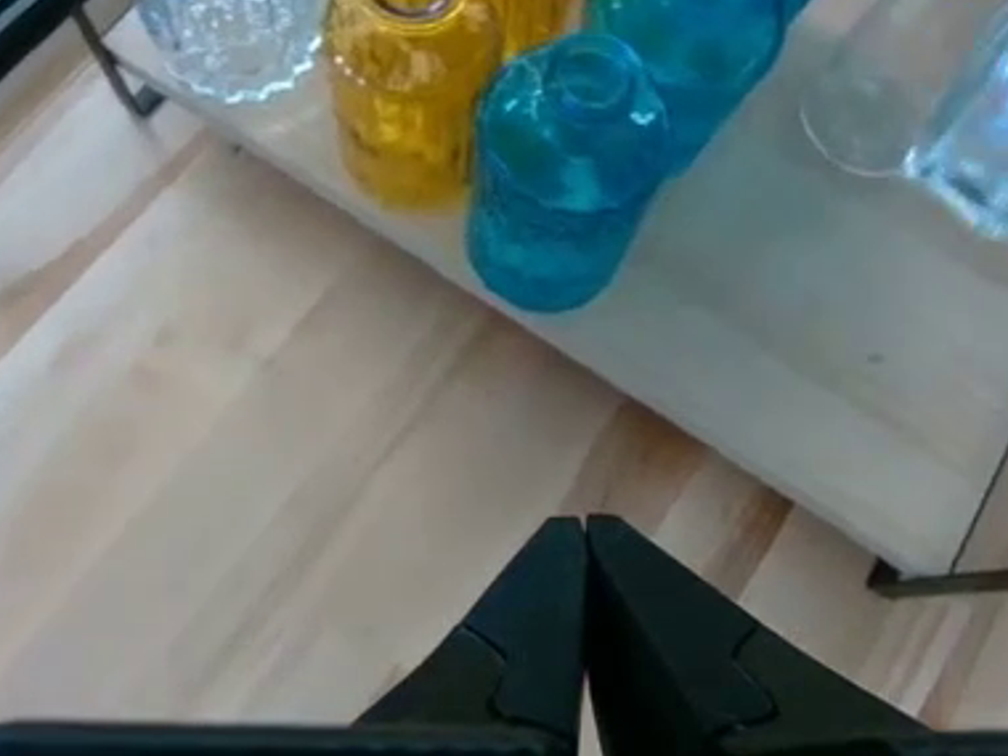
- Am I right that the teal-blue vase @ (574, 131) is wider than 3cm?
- yes
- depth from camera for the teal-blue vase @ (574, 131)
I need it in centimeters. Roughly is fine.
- Around 25cm.
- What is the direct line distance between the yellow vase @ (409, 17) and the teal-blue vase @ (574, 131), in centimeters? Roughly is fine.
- Roughly 6cm in a straight line.
